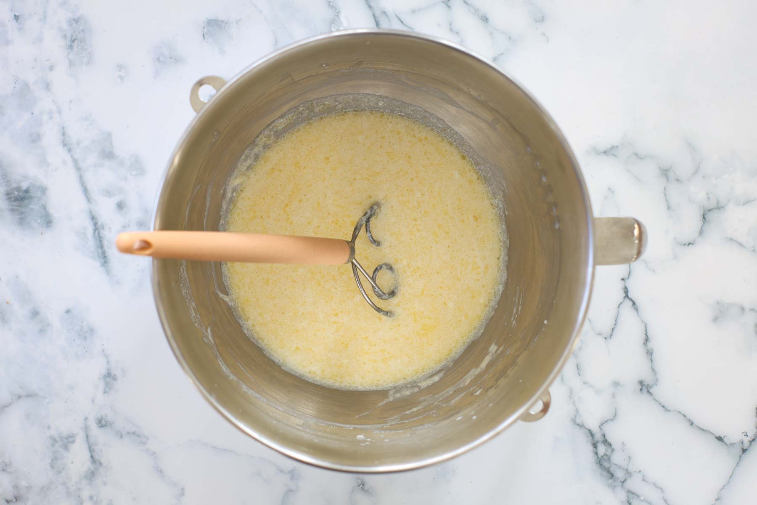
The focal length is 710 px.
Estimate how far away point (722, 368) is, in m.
0.498
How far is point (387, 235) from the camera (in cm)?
48.2
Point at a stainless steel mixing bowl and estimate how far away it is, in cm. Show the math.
Location: (523, 302)
Opposite edges: (163, 321), (636, 222)
Apparent size = sqrt((636 - 163)**2 + (321 - 222)**2) = 483 px
Actual size ~ 29.0 cm
Depth = focal length * actual size / apparent size = 710 * 29.0 / 483 = 42.6 cm
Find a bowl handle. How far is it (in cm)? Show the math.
Location: (618, 240)
Opposite edges: (594, 246), (646, 233)
Apparent size = sqrt((646 - 594)**2 + (246 - 233)**2) = 54 px
Actual size ~ 2.9 cm
Depth = focal length * actual size / apparent size = 710 * 2.9 / 54 = 38.1 cm
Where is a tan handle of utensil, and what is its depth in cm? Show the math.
Location: (236, 247)
Opposite edges: (116, 242), (352, 253)
Apparent size = sqrt((352 - 116)**2 + (253 - 242)**2) = 236 px
Actual size ~ 11.8 cm
Depth = focal length * actual size / apparent size = 710 * 11.8 / 236 = 35.5 cm
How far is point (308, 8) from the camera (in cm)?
48.5
